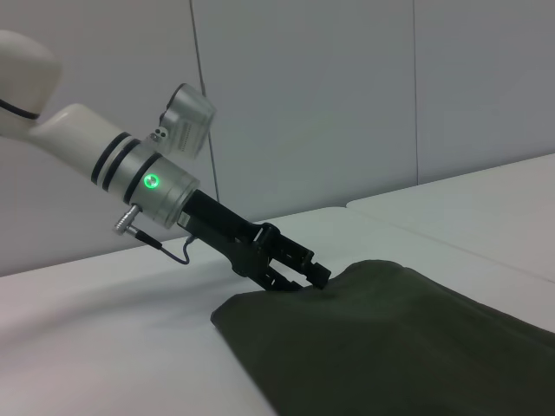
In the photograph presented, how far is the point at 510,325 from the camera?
0.45 m

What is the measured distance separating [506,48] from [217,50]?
565 mm

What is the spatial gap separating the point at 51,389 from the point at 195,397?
0.13m

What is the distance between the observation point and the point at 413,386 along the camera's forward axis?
377 millimetres

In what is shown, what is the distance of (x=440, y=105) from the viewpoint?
3.209 ft

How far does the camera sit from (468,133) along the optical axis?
1.02 m

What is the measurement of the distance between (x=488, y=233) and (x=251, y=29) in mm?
454

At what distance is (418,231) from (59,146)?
46.8cm

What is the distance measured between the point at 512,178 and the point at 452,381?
2.192ft

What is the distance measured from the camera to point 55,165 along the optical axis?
2.411 ft

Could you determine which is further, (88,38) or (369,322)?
(88,38)

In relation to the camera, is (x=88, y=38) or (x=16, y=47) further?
(x=88, y=38)

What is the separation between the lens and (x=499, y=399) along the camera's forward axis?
358 millimetres

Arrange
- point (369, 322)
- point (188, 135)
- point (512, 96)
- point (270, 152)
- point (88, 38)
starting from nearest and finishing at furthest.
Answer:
point (369, 322) < point (188, 135) < point (88, 38) < point (270, 152) < point (512, 96)

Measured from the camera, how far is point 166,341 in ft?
1.63

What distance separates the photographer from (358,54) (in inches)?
34.90

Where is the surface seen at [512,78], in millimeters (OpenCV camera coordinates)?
(445, -254, 1026)

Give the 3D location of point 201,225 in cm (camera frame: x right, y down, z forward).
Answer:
(-8.0, 1.6, 51.3)

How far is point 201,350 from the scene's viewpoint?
18.59 inches

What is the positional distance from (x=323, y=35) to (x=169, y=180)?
46.8 centimetres

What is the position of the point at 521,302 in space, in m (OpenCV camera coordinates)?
(0.223, 0.087, 0.496)

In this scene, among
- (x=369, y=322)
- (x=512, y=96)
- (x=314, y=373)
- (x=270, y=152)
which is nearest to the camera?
(x=314, y=373)

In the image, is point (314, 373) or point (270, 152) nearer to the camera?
point (314, 373)
